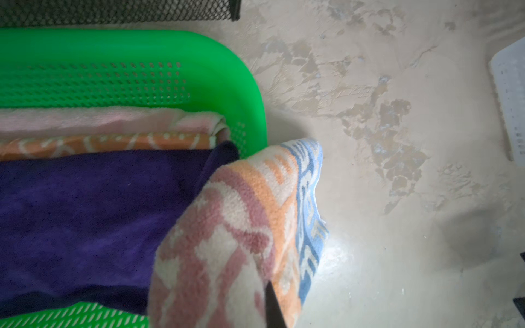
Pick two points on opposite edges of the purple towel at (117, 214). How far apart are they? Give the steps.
Real size ≈ 15.5 cm
Edges: (116, 151), (121, 309)
Size in pixels = sqrt((121 - 116)^2 + (309 - 151)^2) = 158 px
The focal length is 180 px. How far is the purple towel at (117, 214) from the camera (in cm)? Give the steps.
Depth = focal length * real size / size in pixels = 180 * 15.5 / 158 = 17.7 cm
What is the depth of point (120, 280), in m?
0.185
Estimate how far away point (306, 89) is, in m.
0.267
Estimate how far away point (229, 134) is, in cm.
20.7
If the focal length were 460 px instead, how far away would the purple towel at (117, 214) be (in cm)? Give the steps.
Depth = focal length * real size / size in pixels = 460 * 15.5 / 158 = 45.1 cm
